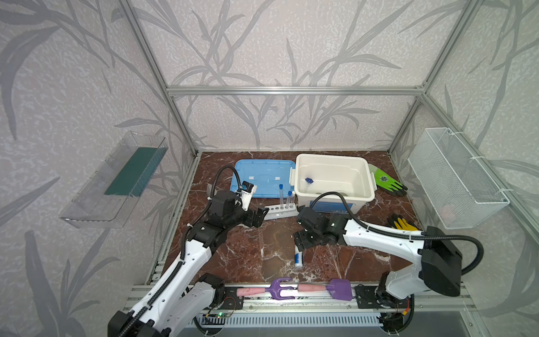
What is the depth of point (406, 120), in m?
1.099
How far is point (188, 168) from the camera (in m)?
1.231
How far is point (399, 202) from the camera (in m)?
1.024
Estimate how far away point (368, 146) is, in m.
1.283
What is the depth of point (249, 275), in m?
0.814
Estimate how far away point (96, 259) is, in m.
0.637
